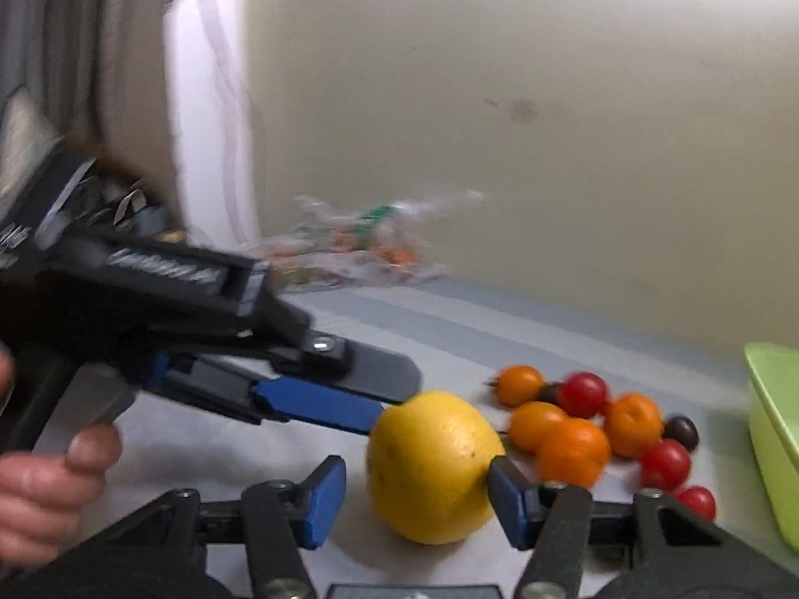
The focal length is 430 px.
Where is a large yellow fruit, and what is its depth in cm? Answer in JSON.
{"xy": [431, 447], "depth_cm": 13.3}
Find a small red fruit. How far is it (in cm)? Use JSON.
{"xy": [585, 394], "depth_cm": 22.0}
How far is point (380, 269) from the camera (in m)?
0.511
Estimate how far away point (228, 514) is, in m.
0.083
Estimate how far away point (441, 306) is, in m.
0.449
